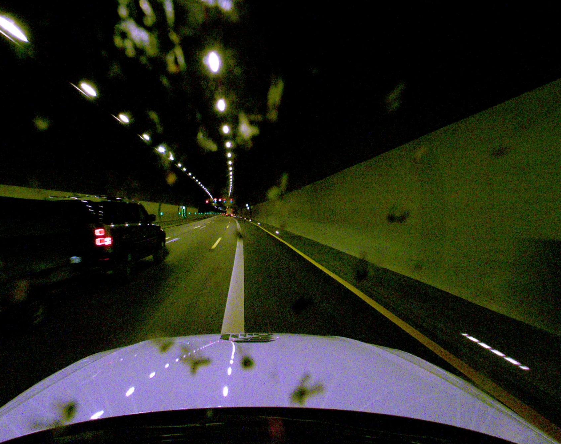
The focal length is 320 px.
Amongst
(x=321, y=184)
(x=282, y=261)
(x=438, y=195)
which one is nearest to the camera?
(x=438, y=195)

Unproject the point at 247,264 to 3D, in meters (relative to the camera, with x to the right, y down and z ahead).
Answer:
(-0.98, 1.19, 9.27)

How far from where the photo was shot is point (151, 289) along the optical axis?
20.3 ft

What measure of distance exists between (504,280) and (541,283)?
570 mm

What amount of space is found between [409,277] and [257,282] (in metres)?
3.22

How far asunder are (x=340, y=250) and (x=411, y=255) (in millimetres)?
4350

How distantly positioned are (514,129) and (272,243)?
38.0ft

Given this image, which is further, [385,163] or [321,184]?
[321,184]

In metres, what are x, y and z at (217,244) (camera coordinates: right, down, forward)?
(-3.06, 1.04, 15.03)

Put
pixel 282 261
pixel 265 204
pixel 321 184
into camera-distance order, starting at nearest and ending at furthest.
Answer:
pixel 282 261 < pixel 321 184 < pixel 265 204

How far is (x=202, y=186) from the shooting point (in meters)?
73.0

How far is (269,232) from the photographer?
77.5 ft

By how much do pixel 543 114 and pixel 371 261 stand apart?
5735 millimetres

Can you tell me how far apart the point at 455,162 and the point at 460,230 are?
1.22 metres

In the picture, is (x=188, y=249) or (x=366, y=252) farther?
(x=188, y=249)

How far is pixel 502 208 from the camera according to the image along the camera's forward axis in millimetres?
5350

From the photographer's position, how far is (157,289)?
20.6 feet

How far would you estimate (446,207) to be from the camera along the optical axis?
6683 mm

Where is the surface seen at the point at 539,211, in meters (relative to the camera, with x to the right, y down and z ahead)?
(3.39, -0.15, 4.73)

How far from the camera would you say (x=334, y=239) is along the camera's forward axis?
45.2 feet

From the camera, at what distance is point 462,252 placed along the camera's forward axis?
6.21 meters

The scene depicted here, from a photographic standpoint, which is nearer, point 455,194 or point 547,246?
point 547,246

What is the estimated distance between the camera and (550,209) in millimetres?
4586
